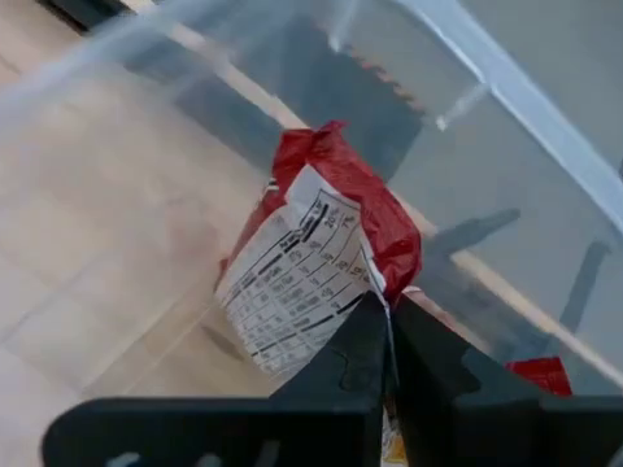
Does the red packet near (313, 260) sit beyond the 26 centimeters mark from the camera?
nope
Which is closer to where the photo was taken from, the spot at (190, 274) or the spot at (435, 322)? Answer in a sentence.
Between the spot at (190, 274) and the spot at (435, 322), the one closer to the camera is the spot at (435, 322).
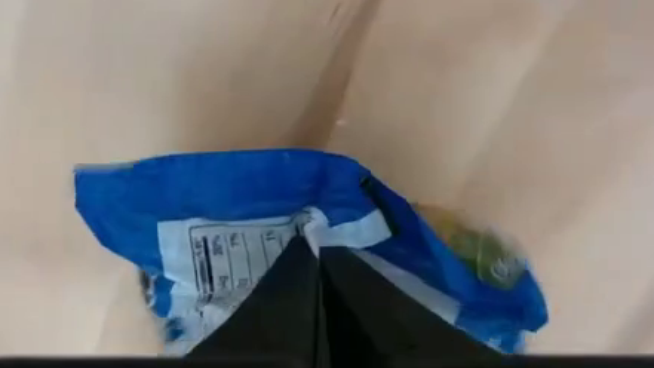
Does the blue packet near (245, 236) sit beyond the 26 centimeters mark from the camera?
nope
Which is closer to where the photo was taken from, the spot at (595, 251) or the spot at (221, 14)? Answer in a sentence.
Between the spot at (595, 251) and the spot at (221, 14), the one closer to the camera is the spot at (221, 14).
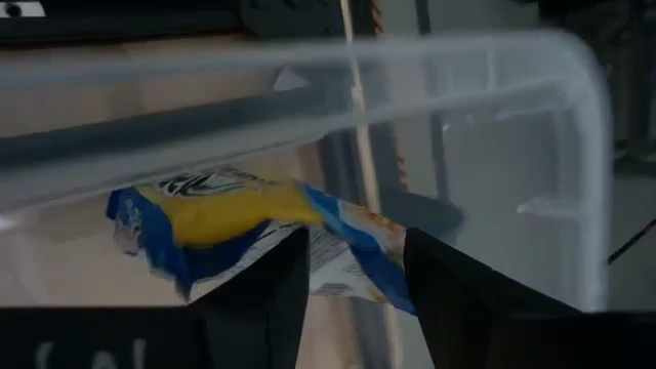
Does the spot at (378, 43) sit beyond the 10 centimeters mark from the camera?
yep
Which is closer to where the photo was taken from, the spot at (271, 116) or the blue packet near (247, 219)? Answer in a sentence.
Between the spot at (271, 116) and the blue packet near (247, 219), the one closer to the camera is the blue packet near (247, 219).
